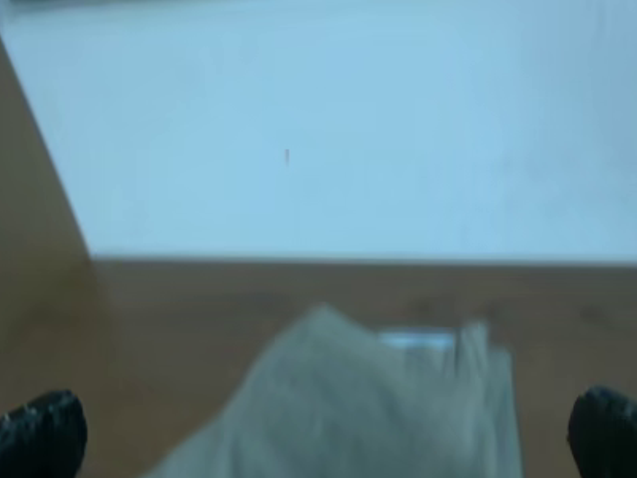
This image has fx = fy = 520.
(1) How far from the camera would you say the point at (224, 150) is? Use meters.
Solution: 0.688 meters
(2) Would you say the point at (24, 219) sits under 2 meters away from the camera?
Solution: yes
